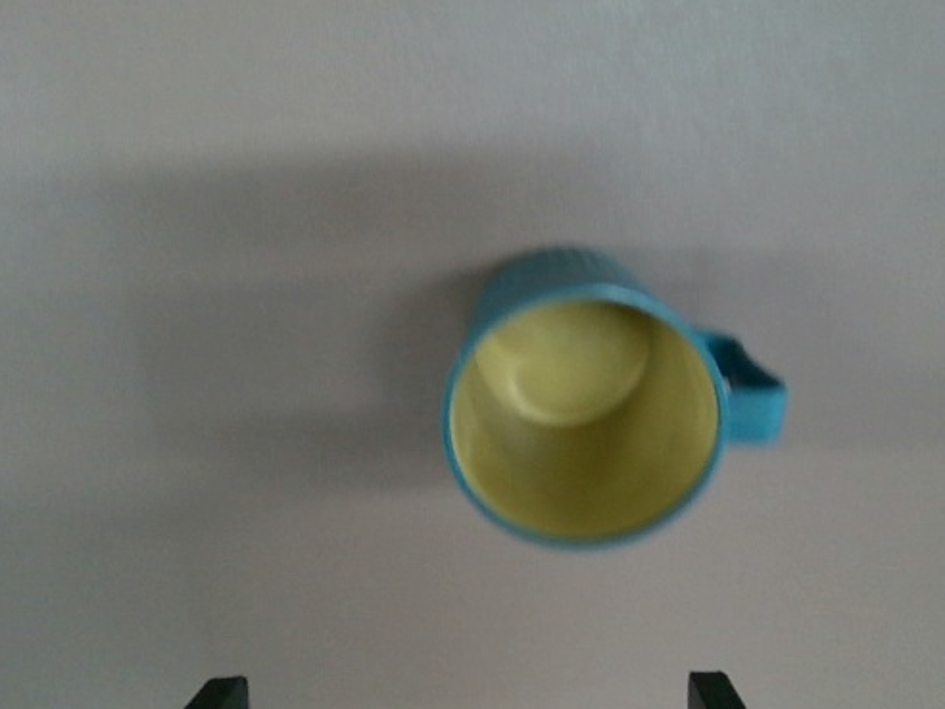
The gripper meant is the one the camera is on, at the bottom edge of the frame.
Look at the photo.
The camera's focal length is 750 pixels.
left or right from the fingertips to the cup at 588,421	right
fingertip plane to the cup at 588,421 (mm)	152
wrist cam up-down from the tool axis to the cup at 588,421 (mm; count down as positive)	-40
